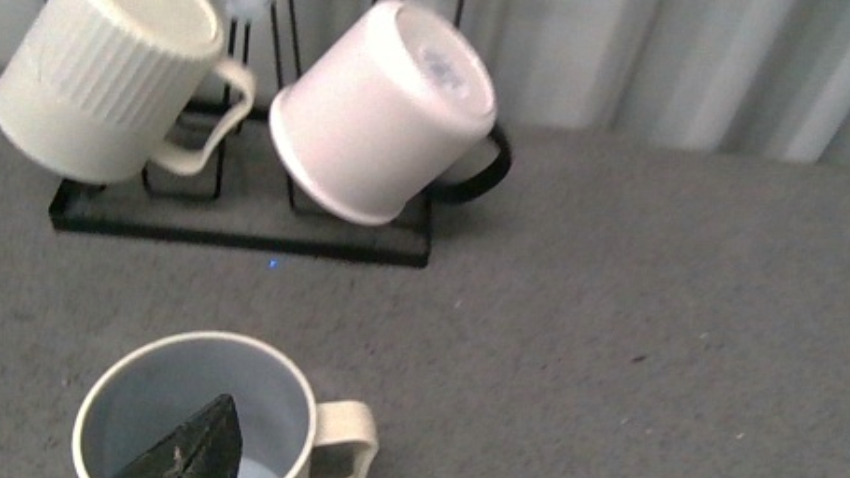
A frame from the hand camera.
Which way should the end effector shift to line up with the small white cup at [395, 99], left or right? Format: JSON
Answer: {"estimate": "left"}
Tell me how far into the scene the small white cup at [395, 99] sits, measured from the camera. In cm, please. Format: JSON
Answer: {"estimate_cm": 35.9}
